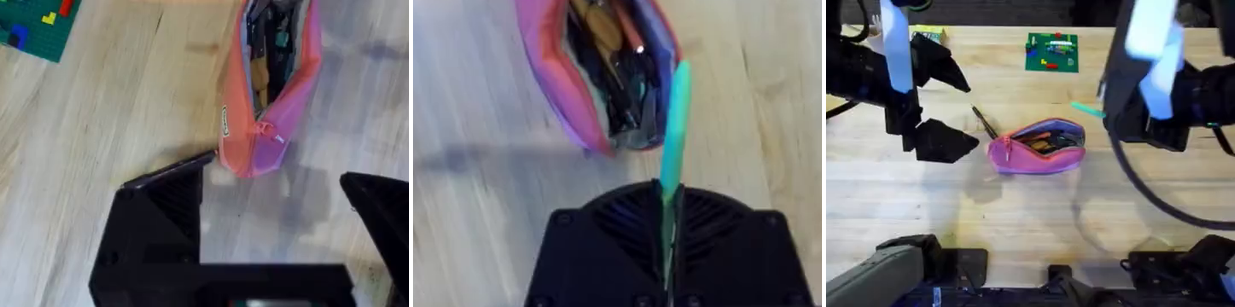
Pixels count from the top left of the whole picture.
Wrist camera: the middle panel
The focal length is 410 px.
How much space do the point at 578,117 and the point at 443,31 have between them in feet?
0.46

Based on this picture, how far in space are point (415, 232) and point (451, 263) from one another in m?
0.04

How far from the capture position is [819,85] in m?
0.45

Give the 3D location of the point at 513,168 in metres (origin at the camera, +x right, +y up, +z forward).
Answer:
(-0.090, -0.013, 0.377)

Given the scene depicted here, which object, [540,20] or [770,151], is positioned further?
[770,151]

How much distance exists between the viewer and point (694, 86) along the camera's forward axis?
411 millimetres

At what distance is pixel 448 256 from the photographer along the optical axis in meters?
0.37

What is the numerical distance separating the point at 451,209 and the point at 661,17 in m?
0.23

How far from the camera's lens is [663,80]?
332 mm

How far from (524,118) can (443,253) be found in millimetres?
133

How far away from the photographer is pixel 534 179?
1.253 feet

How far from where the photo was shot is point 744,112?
16.79 inches

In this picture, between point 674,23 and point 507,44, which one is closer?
point 507,44

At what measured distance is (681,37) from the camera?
0.40 meters

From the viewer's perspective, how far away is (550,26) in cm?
30.5

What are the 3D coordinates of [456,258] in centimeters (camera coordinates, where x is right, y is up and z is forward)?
(-13.7, -9.1, 37.3)
